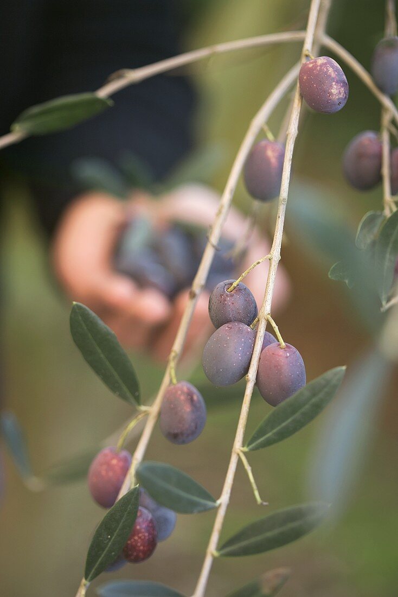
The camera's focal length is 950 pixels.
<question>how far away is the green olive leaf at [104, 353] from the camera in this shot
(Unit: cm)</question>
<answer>35.0 cm</answer>
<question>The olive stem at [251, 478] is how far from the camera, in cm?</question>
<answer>29.7 cm</answer>
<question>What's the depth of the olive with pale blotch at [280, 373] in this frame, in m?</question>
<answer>0.292 m</answer>
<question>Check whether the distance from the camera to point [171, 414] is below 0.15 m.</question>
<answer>no</answer>
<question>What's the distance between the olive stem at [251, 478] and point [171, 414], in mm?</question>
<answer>40 mm</answer>
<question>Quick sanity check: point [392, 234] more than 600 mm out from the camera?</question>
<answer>no</answer>
